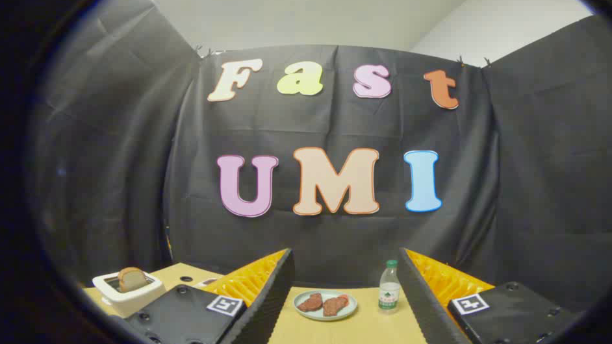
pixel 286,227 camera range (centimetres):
89
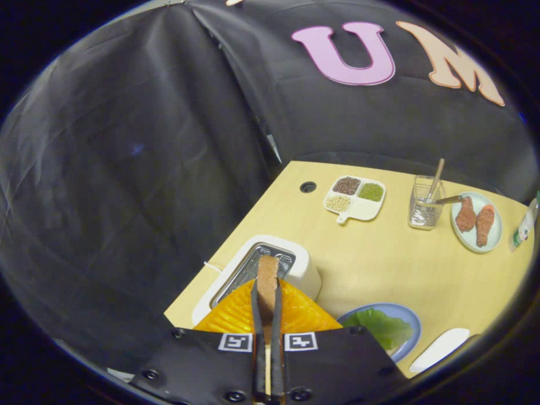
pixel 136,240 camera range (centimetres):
48
